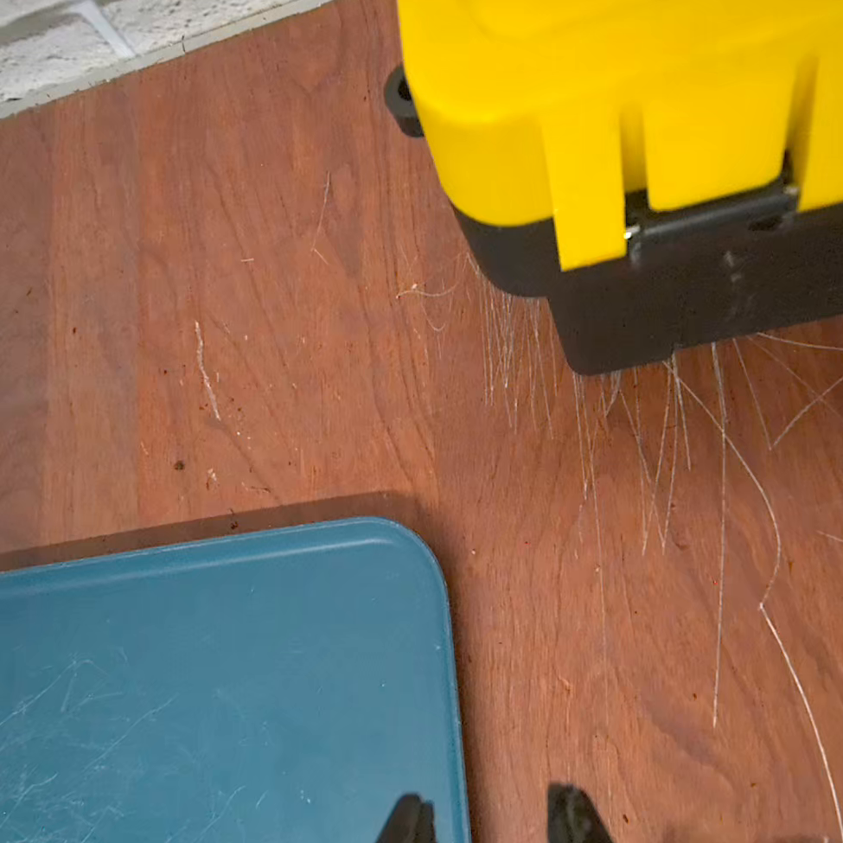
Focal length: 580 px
Would you need to slide right to line up with the scratched blue tray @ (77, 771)?
[A] Yes
[B] No
B
how far in front of the tool tip is the scratched blue tray, along the approach
[A] 23 centimeters
[B] 12 centimeters
B
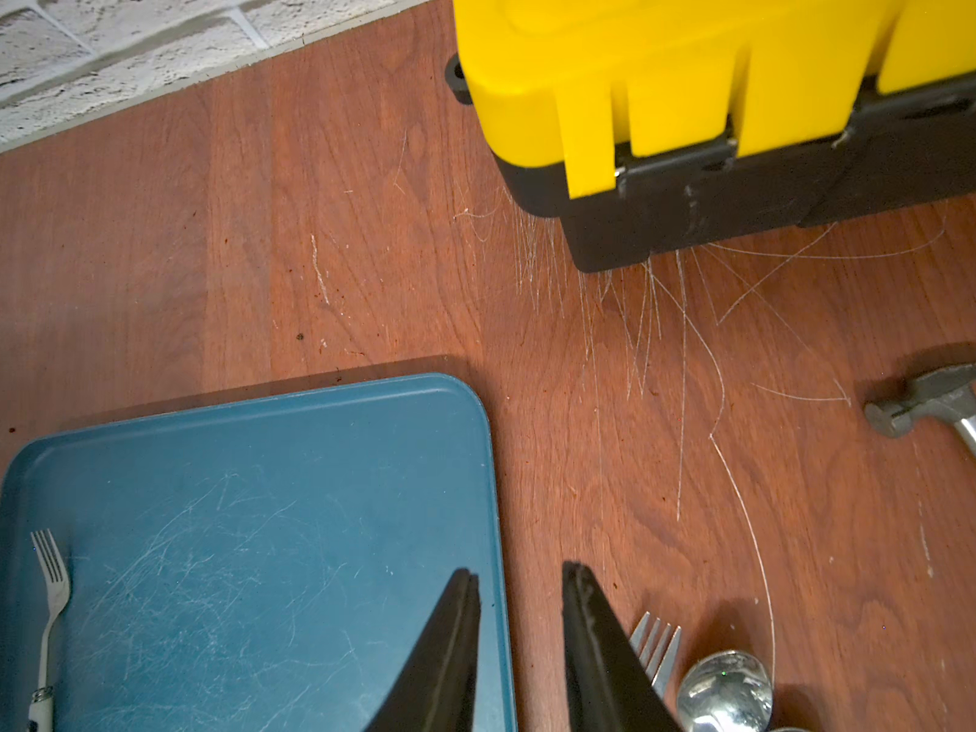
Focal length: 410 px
Would you need to slide right to line up with the cow-patterned fork @ (50, 560)?
[A] No
[B] Yes
A
how far in front of the tool tip is the cow-patterned fork @ (50, 560), along the approach
[A] 13 centimeters
[B] 27 centimeters
[C] 56 centimeters
[D] 115 centimeters
A
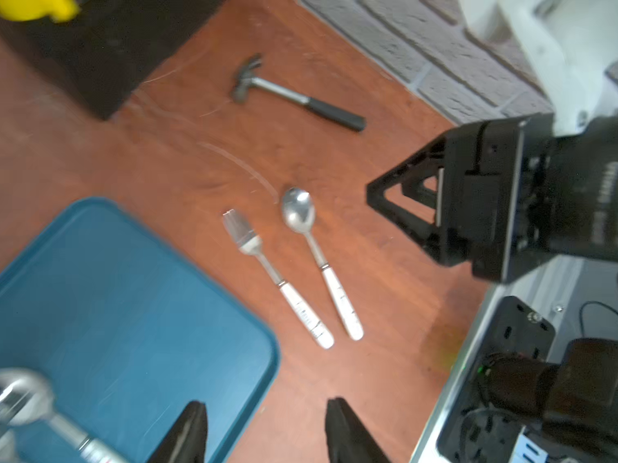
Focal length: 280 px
Would you need to slide right to line up with the hammer?
[A] Yes
[B] No
B
how far in front of the tool tip is the hammer, along the approach
[A] 57 centimeters
[B] 33 centimeters
B
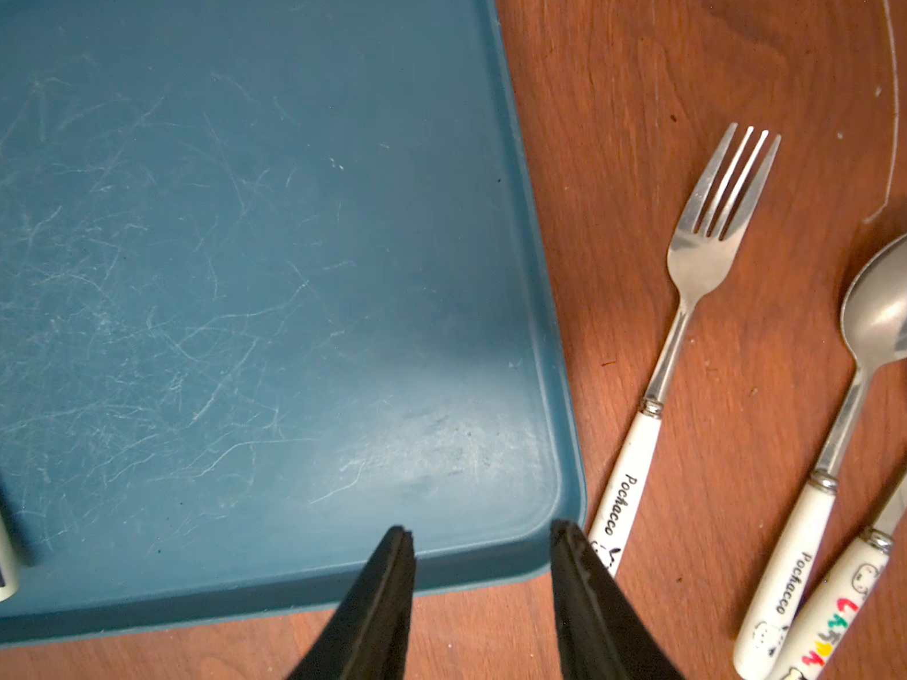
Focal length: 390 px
Would you need to slide right to line up with the scratched blue tray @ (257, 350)?
[A] Yes
[B] No
B
how far in front of the tool tip is the scratched blue tray, along the approach
[A] 5 centimeters
[B] 8 centimeters
B
